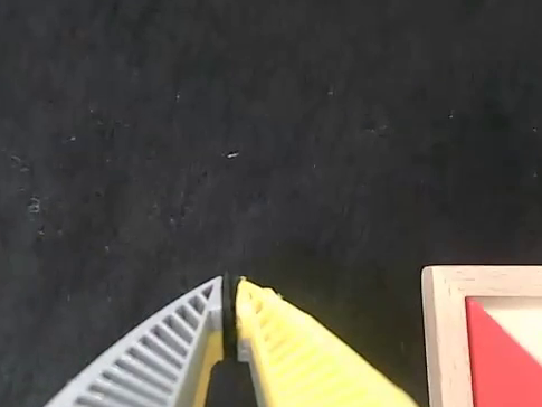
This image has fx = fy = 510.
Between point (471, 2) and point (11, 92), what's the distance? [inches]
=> Approximately 6.6 in
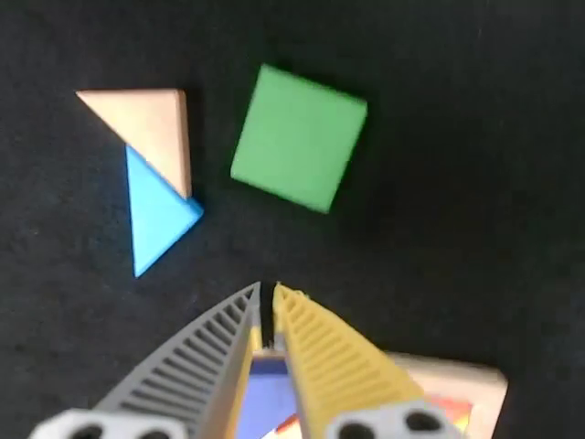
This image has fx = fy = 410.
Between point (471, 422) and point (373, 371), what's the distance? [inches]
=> Approximately 3.8 in
